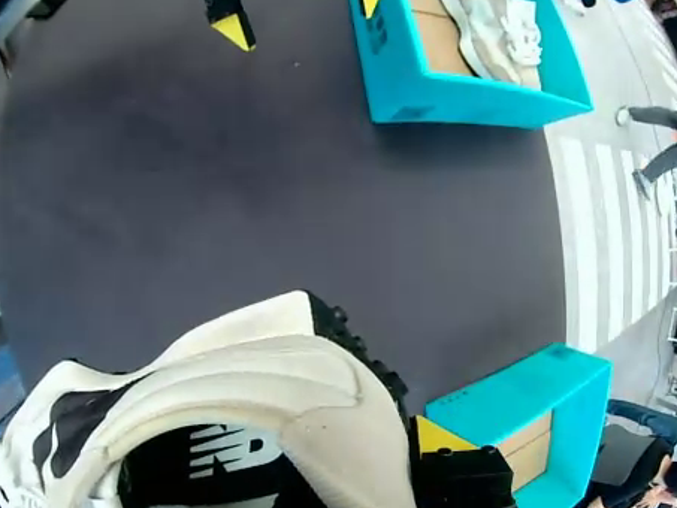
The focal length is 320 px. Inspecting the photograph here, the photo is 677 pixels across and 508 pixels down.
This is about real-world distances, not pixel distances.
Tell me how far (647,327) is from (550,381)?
2.97 metres

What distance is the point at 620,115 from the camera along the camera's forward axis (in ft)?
5.32

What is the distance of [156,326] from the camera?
0.34m

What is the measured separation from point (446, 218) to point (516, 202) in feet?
0.47

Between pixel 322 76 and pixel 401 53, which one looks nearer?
pixel 401 53

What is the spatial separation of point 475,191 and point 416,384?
0.980ft

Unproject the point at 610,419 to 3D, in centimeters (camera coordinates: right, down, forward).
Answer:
(213.8, 126.0, 153.8)

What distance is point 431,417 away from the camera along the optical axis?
1.279 feet

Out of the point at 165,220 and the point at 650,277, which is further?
the point at 650,277

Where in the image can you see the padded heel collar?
[344,428]

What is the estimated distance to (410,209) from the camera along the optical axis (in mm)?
407

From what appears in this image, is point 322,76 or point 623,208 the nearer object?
point 322,76

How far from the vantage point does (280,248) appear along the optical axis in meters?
0.37

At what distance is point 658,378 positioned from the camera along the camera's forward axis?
6.614 feet

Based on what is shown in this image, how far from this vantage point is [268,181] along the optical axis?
0.37m

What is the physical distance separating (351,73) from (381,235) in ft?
0.76

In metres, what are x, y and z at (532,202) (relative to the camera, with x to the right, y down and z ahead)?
(0.320, -0.099, 0.455)

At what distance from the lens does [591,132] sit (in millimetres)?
1510
